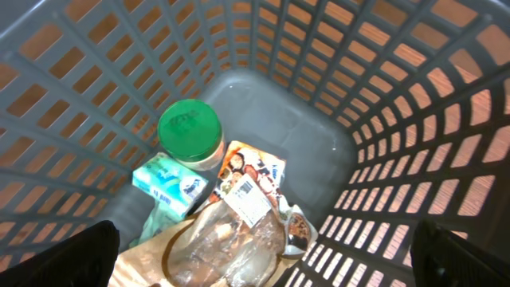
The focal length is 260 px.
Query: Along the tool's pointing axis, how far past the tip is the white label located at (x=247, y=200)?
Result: About 163 mm.
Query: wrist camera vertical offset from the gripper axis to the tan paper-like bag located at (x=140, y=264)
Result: Down by 153 mm.
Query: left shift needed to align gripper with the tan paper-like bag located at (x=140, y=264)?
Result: Yes.
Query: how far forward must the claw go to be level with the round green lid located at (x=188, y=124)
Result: About 187 mm.
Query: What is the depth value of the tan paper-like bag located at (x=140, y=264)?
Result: About 262 mm.
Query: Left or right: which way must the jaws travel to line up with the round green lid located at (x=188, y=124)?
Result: Left.
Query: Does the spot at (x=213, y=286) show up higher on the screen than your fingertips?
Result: No.
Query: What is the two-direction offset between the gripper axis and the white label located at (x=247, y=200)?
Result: Left by 9 mm / down by 113 mm.
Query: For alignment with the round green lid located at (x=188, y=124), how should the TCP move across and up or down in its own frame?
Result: Left by 72 mm / down by 31 mm.
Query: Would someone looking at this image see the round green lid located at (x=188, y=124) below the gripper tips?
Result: No.
